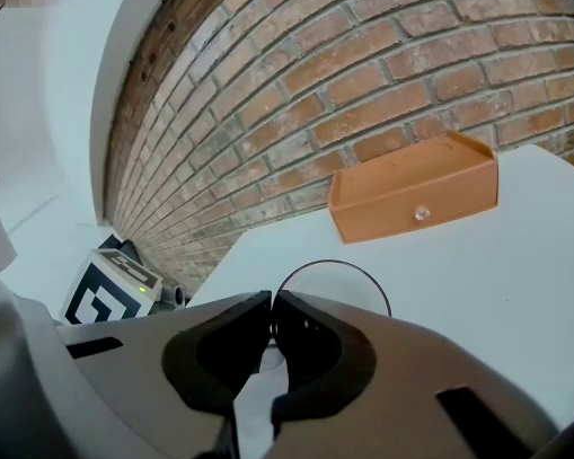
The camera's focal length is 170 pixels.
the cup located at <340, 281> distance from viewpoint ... 233 millimeters
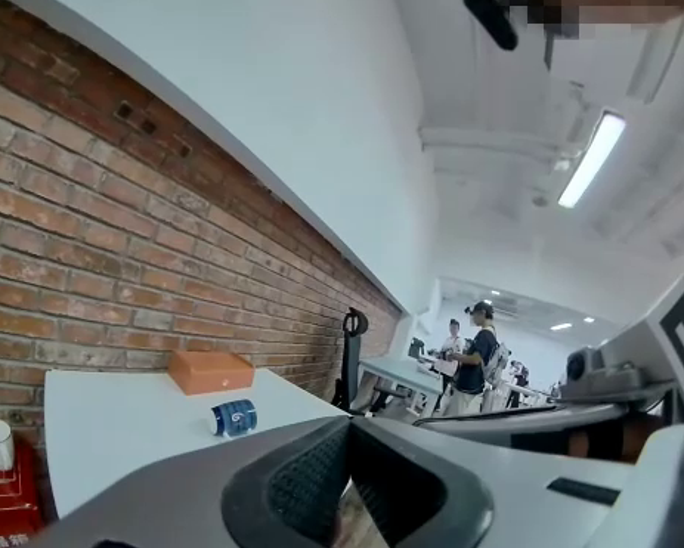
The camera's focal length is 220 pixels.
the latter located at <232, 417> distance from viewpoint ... 379 millimeters
